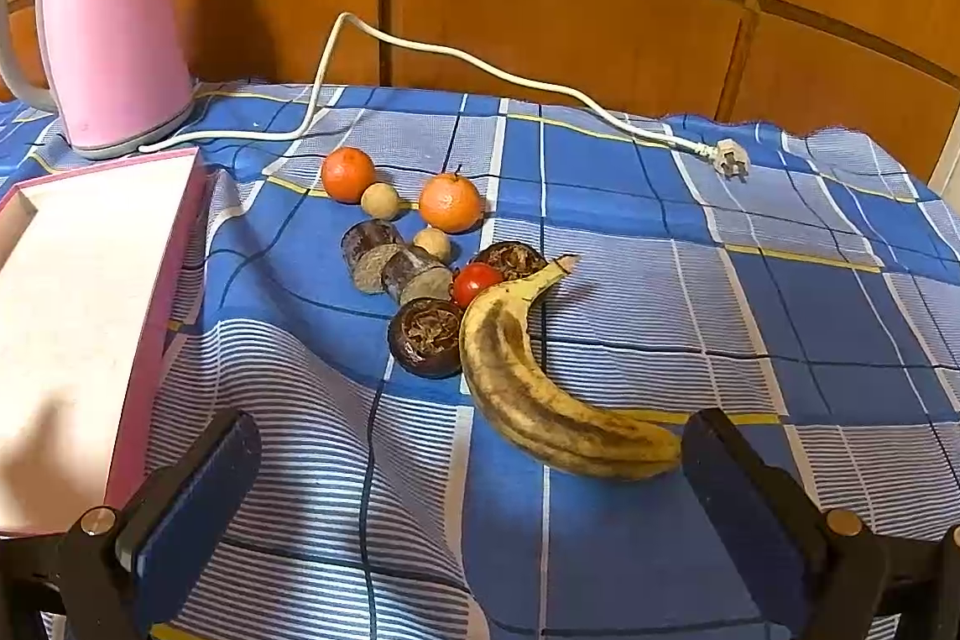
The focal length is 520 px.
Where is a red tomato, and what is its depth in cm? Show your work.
Pixel: (471, 280)
Edges: (451, 296), (492, 267)
Span in pixels = sqrt((492 - 451)^2 + (296 - 267)^2) = 50 px
Real span: about 2.5 cm
Distance from the camera = focal length * real span / span in pixels = 520 * 2.5 / 50 = 26.0 cm
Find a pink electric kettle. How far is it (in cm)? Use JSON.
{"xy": [121, 86], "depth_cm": 36.3}
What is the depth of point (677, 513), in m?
0.190
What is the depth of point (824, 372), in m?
0.257
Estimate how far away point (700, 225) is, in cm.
36.5
